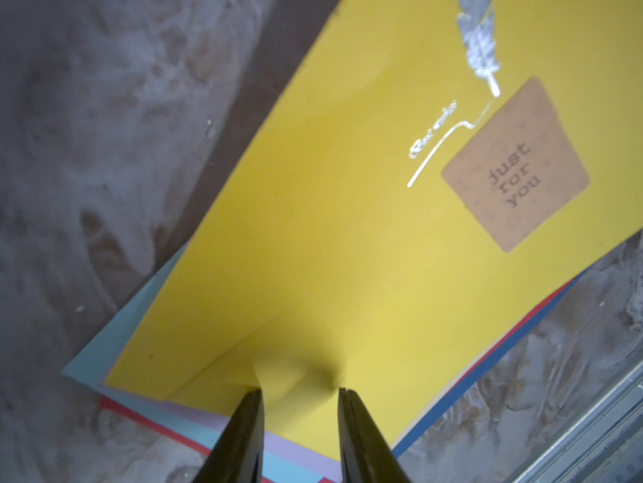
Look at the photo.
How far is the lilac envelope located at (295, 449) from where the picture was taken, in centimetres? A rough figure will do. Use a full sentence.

The lilac envelope located at (295, 449) lies at roughly 10 cm from the camera.

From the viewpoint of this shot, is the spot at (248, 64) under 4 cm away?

No.

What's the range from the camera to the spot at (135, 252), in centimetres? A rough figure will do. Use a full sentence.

The spot at (135, 252) appears at a camera distance of 7 cm.

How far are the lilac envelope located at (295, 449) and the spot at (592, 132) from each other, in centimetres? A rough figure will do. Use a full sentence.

In the real scene, the lilac envelope located at (295, 449) and the spot at (592, 132) are separated by 14 cm, point to point.

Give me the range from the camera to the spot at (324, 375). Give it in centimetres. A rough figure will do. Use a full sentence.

The estimated depth of the spot at (324, 375) from the camera is 9 cm.

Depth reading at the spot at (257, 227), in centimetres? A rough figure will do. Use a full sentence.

From the lens, the spot at (257, 227) is about 7 cm away.

